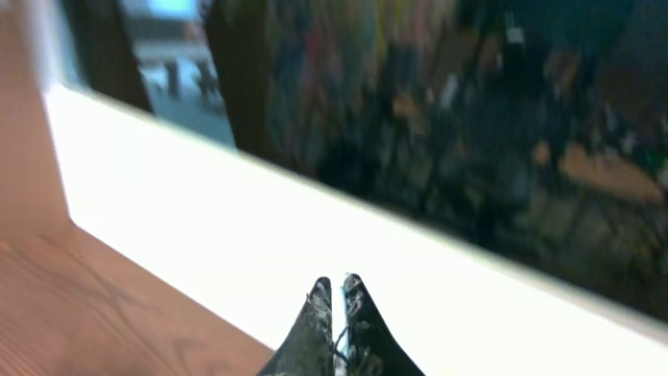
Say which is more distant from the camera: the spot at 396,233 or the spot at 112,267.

the spot at 112,267

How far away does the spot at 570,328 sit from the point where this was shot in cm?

45 centimeters

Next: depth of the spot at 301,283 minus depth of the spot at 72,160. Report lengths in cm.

-20 centimeters

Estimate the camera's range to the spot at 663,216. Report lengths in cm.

43 centimeters

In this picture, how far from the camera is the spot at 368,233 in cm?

52 centimeters

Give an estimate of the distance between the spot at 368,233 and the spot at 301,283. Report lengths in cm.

18 centimeters

